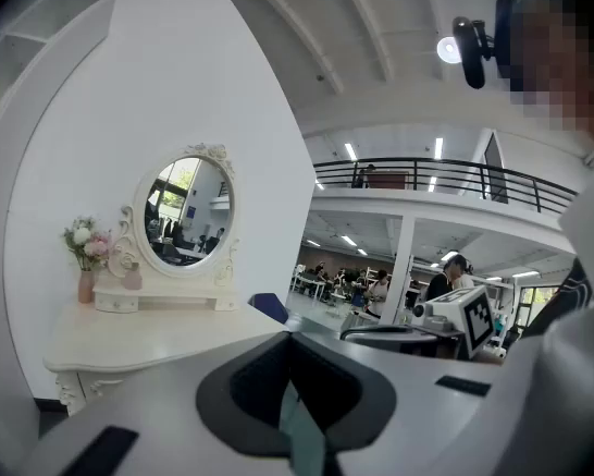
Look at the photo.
The small container seen at <132, 277> — depth in feet? Leave out the unit. 1.6
what is distance of the spot at <304, 214> to the camera
Report lengths in feet. Leave out the unit. 4.9
what's the real distance the spot at <392, 191> to the small container seen at <132, 277>
Report lengths in feet. Leave out the unit. 10.0
